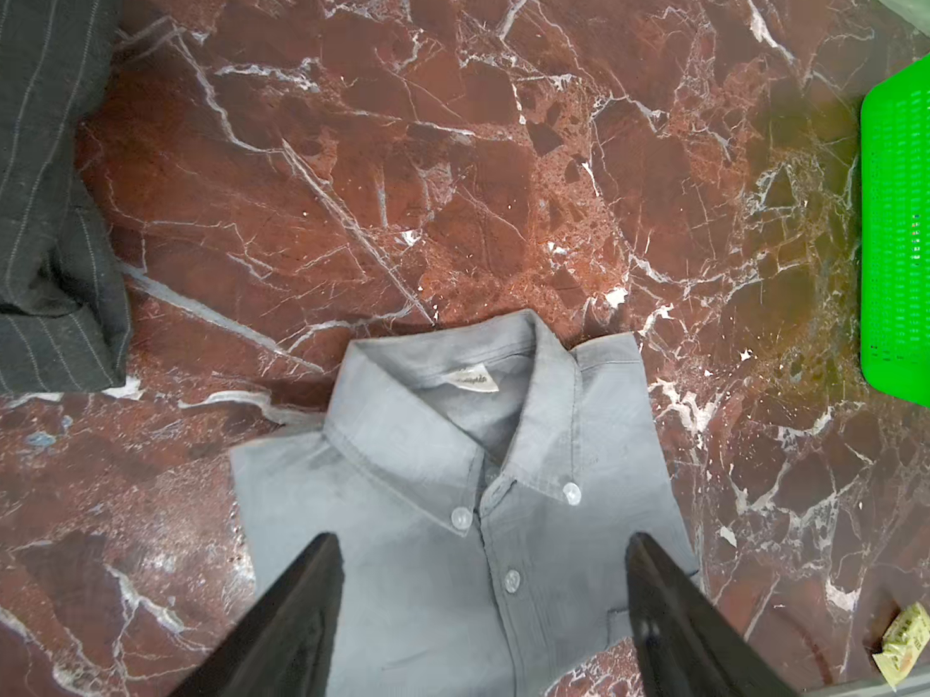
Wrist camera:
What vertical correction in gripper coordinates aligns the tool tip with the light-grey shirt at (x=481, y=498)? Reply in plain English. In the end effector's frame, the vertical correction needed to align with the light-grey shirt at (x=481, y=498) is 118 millimeters down.
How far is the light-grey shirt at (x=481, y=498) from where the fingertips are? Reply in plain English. From the end effector fingertips to the light-grey shirt it is 169 millimeters.
